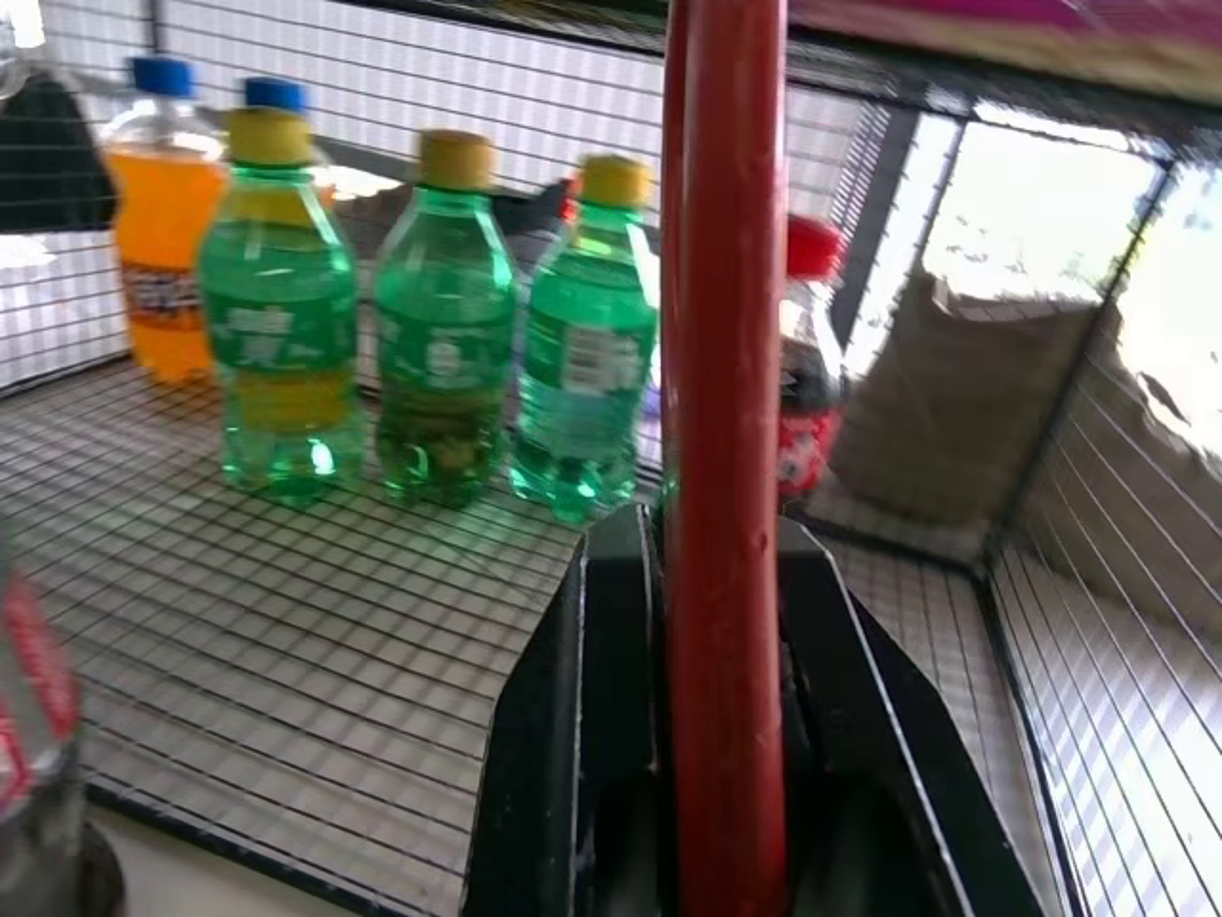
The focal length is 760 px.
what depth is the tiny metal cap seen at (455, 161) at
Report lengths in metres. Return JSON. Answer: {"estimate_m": 0.287}
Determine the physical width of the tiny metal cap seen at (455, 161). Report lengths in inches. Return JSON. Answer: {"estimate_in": 1.1}
